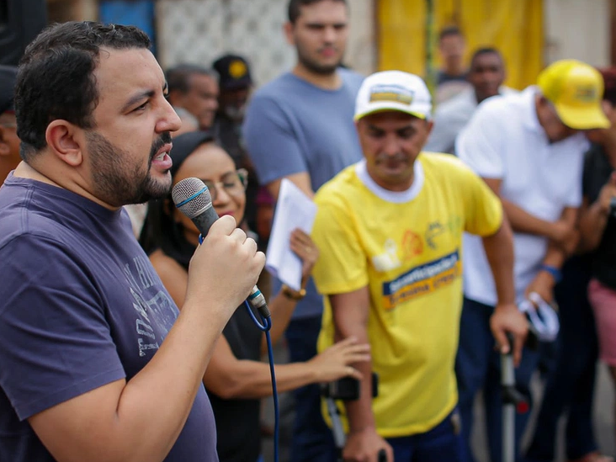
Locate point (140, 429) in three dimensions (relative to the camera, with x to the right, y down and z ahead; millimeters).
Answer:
(-276, 327, 1354)

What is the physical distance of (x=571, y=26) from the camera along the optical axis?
1017 cm

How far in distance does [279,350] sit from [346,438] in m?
3.51

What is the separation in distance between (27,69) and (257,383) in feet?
4.26

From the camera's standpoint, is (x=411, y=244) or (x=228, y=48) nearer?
(x=411, y=244)

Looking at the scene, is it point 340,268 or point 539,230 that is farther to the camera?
point 539,230

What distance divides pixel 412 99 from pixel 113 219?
154 centimetres

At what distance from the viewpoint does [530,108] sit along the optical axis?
4.06m

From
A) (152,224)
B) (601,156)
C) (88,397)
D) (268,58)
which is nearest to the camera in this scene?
(88,397)

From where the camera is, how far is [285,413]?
5.17m

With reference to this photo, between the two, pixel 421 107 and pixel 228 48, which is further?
pixel 228 48

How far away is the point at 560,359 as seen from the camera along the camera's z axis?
14.6ft

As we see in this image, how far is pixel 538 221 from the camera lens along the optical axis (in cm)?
393

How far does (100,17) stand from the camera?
11.8m

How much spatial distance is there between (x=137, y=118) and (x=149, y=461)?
0.62 meters

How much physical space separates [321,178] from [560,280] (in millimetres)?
1586

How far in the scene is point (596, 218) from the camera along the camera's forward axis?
3905 millimetres

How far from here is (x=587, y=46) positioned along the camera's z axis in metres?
10.2

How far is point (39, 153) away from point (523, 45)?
32.1ft

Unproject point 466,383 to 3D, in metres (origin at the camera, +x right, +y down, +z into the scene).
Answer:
(0.73, 0.71, 3.75)

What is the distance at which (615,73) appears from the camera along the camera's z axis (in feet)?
13.5

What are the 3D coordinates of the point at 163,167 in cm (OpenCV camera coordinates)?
(-28, -12, 161)

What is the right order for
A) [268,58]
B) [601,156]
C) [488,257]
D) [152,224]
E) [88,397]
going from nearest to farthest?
[88,397] < [152,224] < [488,257] < [601,156] < [268,58]
